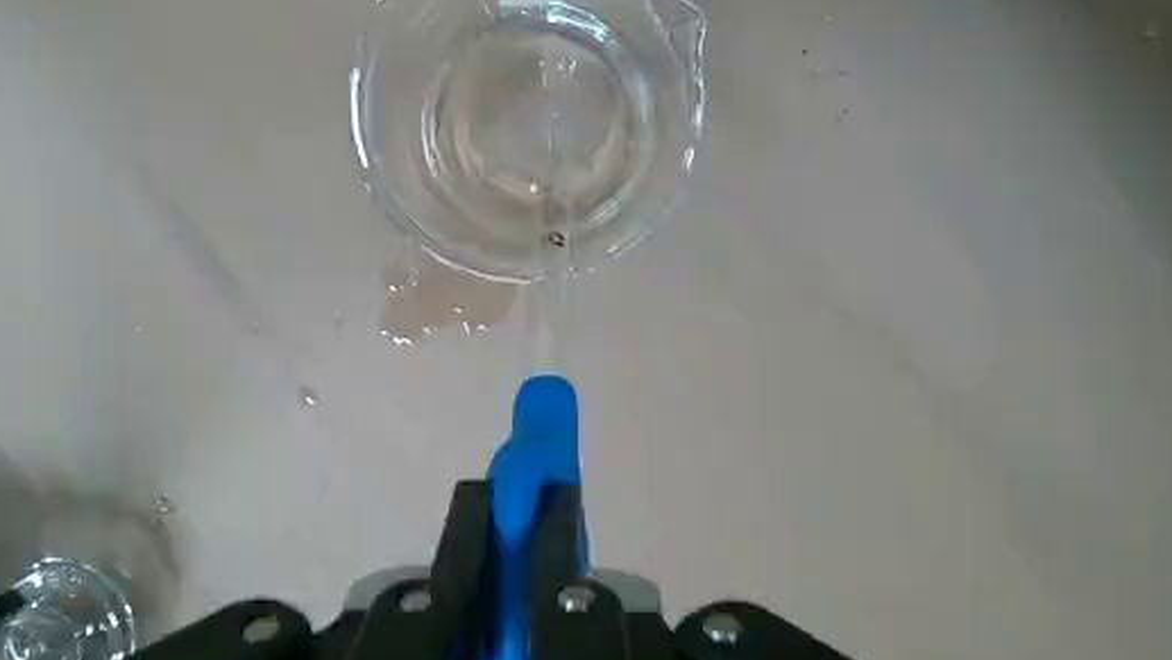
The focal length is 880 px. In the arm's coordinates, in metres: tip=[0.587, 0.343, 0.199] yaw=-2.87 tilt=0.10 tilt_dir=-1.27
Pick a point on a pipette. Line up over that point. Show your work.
Pipette: at (551, 318)
Spot straight below the gripper: (551, 348)
Gap right in the image: about 0.000 m
Gap up in the image: about 0.011 m
Image right, in the arm's axes = (cos(yaw), sin(yaw)) = (cos(-2.87), sin(-2.87)) = (-0.963, -0.268)
Image up, in the arm's axes = (-sin(yaw), cos(yaw)) = (0.268, -0.963)
Move = gap right * image right + gap up * image up = 0.000 * (-0.963, -0.268) + 0.011 * (0.268, -0.963) = (0.003, -0.011) m
New position = tip + move = (0.587, 0.343) + (0.003, -0.011) = (0.590, 0.332) m
Length of the move = sqrt(0.003^2 + (-0.011)^2) = 0.011 m
Lined up before the move (within 0.02 m)? 0.011 < 0.02, so yes
